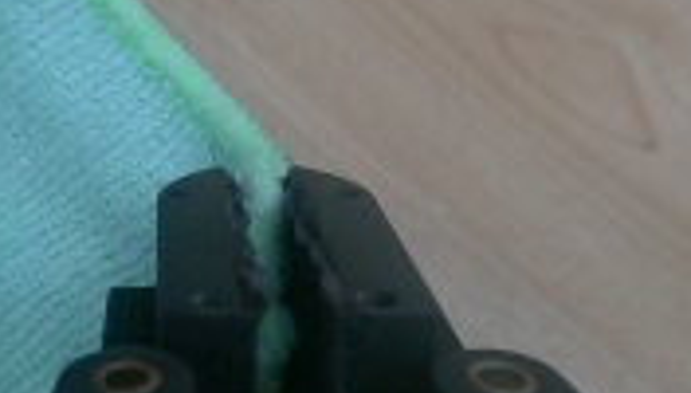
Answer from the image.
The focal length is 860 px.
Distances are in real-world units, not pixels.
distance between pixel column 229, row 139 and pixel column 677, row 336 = 73 mm
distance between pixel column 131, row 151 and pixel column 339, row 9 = 53 mm
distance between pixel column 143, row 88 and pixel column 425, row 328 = 59 mm
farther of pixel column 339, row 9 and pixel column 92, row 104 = Pixel column 339, row 9
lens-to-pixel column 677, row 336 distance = 137 mm
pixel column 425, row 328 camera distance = 77 mm
